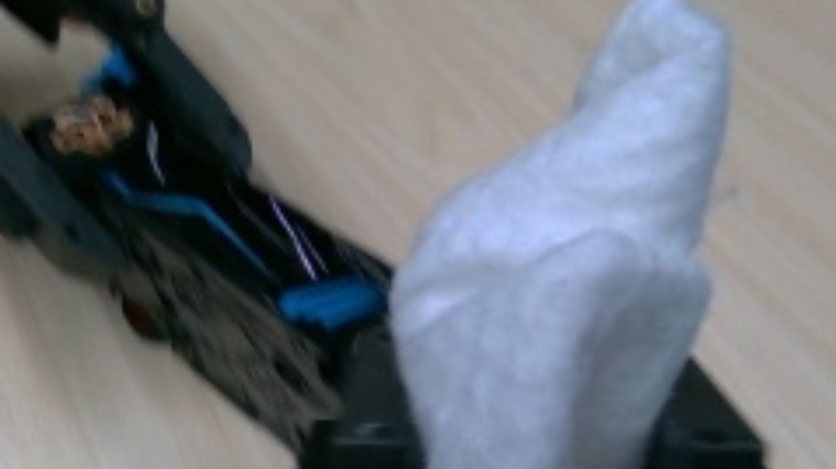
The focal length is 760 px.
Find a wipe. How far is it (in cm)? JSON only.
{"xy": [564, 337], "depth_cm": 7.2}
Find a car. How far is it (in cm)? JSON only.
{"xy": [204, 306], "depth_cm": 16.8}
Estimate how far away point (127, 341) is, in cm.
20.5
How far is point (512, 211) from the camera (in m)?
0.082
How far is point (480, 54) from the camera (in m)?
0.290
